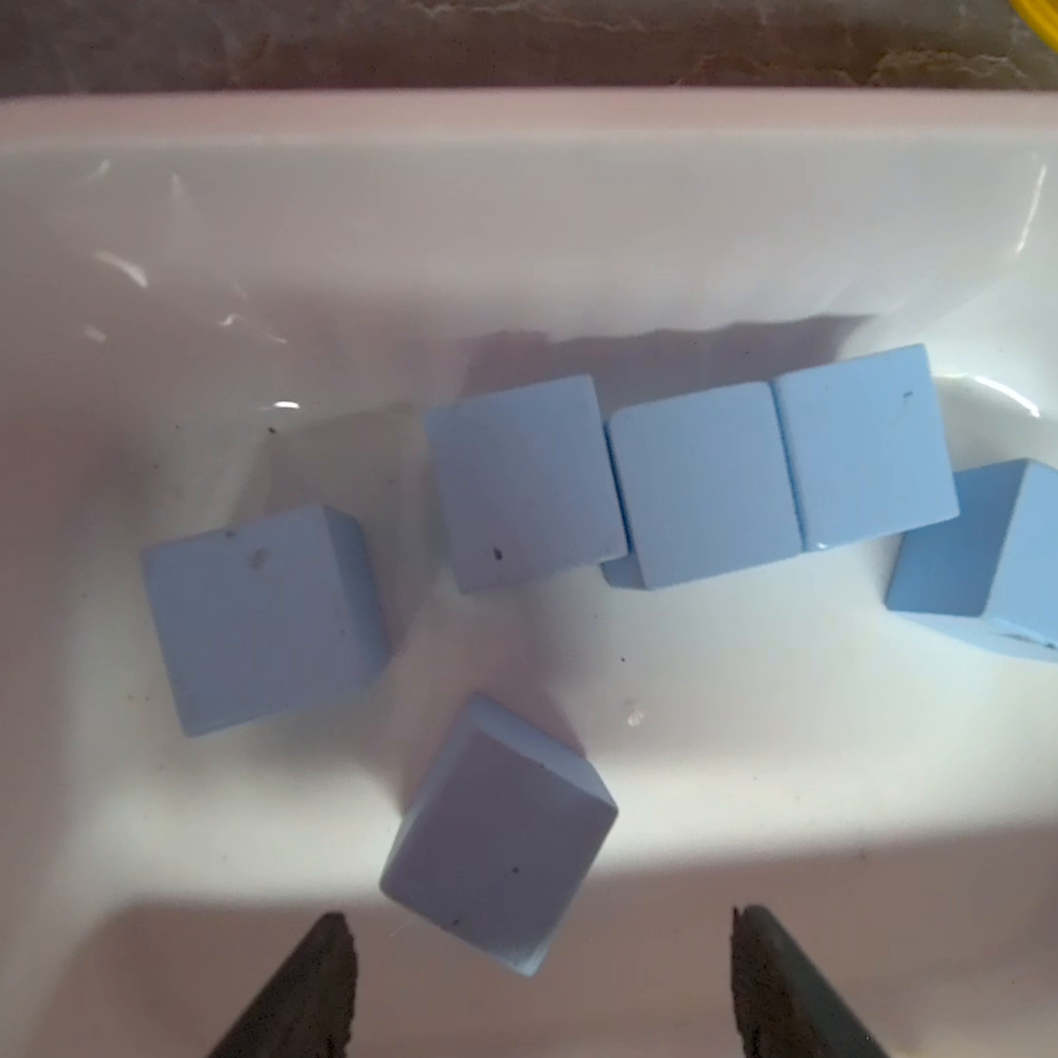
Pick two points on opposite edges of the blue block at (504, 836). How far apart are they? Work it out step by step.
Real size ~ 3.1 cm
Endpoints: (419, 788), (584, 881)
Size in the image = sqrt((584 - 419)**2 + (881 - 788)**2) = 189 px
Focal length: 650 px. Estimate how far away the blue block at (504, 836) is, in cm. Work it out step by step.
Depth = focal length * real size / size in the image = 650 * 3.1 / 189 = 10.7 cm
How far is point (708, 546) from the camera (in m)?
0.113
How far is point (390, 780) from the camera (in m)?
0.135
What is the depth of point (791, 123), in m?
0.080
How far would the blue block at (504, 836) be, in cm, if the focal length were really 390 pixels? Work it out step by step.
Depth = focal length * real size / size in the image = 390 * 3.1 / 189 = 6.4 cm
